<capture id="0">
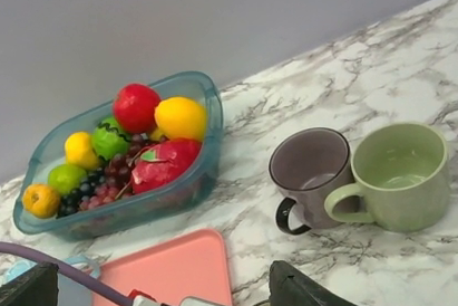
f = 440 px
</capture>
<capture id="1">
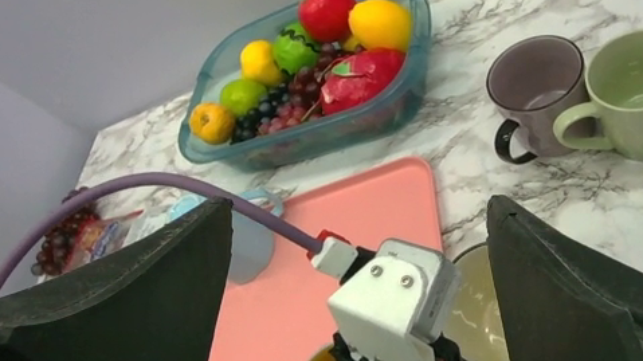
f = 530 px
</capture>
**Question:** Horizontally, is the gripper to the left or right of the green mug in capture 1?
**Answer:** left

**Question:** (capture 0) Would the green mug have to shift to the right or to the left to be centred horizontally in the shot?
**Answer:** left

